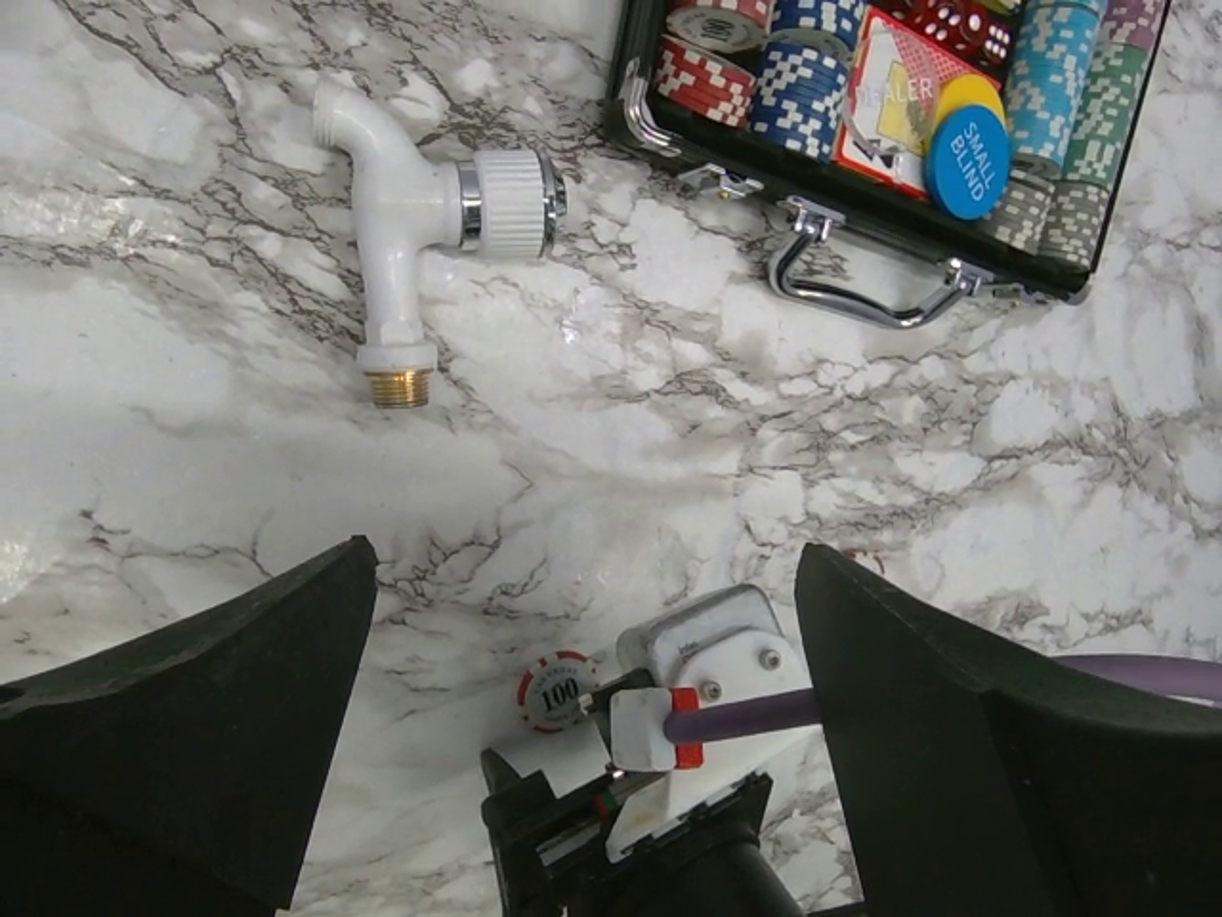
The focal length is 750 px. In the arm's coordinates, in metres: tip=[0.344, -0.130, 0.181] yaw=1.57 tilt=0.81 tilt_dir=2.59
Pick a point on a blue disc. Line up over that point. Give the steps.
Blue disc: at (969, 151)
Going straight down, the gripper lands at: (397, 441)
Error right in the image ≈ 0.256 m
Error up in the image ≈ 0.120 m
Image right, in the arm's axes = (cos(yaw), sin(yaw)) = (cos(1.57), sin(1.57)) = (0.001, 1.000)
Image up, in the arm's axes = (-sin(yaw), cos(yaw)) = (-1.000, 0.001)
Move = error right · image right + error up · image up = 0.256 · (0.001, 1.000) + 0.120 · (-1.000, 0.001) = (-0.120, 0.256) m
Target = tip + move = (0.344, -0.130) + (-0.120, 0.256) = (0.224, 0.126) m
Length of the move = √((-0.120)² + 0.256²) = 0.283 m
Lined up before moving (within 0.02 m)? 0.283 ≥ 0.02, so no
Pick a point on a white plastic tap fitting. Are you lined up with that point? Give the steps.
White plastic tap fitting: at (493, 205)
Going straight down, the gripper lands at: (397, 441)
Error right in the image ≈ 0.029 m
Error up in the image ≈ 0.085 m
Image right, in the arm's axes = (cos(yaw), sin(yaw)) = (cos(1.57), sin(1.57)) = (0.001, 1.000)
Image up, in the arm's axes = (-sin(yaw), cos(yaw)) = (-1.000, 0.001)
Move = error right · image right + error up · image up = 0.029 · (0.001, 1.000) + 0.085 · (-1.000, 0.001) = (-0.085, 0.029) m
Target = tip + move = (0.344, -0.130) + (-0.085, 0.029) = (0.259, -0.101) m
Length of the move = √((-0.085)² + 0.029²) = 0.090 m
Lined up (within 0.02 m)? 0.090 ≥ 0.02, so no
